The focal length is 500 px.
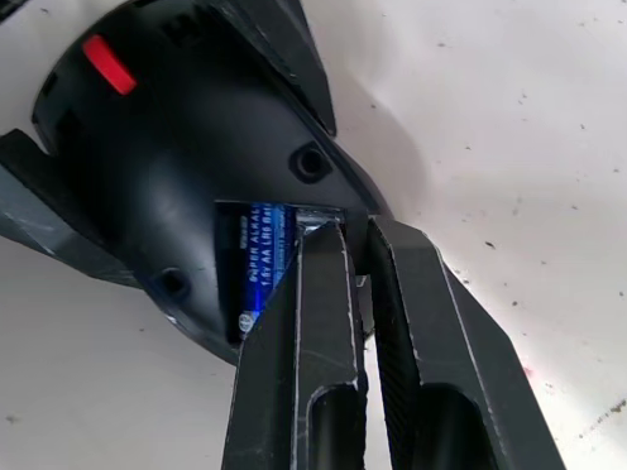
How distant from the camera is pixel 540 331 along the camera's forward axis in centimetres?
13.8

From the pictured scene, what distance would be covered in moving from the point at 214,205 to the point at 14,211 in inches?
1.76

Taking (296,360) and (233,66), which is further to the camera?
(233,66)

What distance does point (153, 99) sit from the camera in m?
0.12

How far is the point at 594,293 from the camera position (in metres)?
0.14

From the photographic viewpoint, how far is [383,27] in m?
0.14

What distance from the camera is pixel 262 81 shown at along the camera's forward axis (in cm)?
12.2

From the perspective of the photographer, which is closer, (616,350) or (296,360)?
(296,360)

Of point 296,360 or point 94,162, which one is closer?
point 296,360

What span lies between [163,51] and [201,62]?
0.42 inches

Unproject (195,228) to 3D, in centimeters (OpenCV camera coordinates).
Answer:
(-2.8, -0.2, 11.8)

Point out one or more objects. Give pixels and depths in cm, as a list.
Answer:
- battery [259, 265]: 12.4 cm

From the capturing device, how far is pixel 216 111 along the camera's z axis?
0.389 ft

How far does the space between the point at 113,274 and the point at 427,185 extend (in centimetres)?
8.8

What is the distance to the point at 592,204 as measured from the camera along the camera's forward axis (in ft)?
0.44

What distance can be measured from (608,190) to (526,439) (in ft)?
0.33

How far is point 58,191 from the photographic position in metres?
0.12

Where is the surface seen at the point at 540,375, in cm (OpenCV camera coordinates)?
(6.2, 3.8, 13.9)
